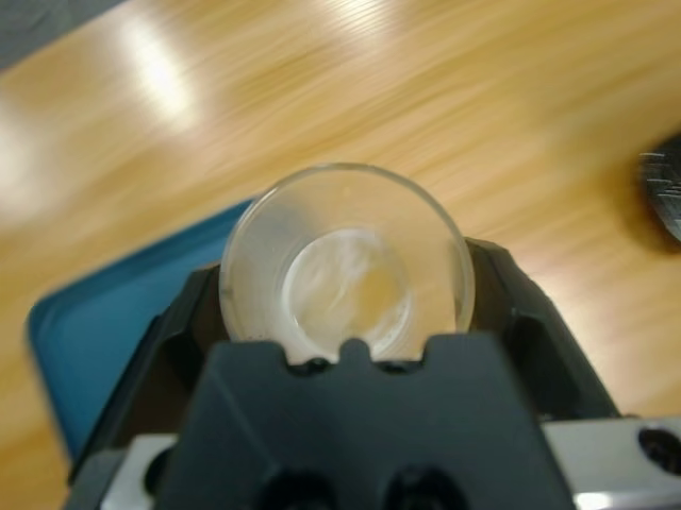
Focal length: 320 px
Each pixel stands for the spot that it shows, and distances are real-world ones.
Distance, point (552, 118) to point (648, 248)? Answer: 11.6 cm.
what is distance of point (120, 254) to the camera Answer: 24.9 cm.
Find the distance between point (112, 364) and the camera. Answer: 23.9 cm.
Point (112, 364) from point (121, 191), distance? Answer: 13.7 cm.
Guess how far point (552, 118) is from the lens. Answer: 23.5 cm.
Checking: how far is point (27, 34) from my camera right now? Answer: 119.3 cm.
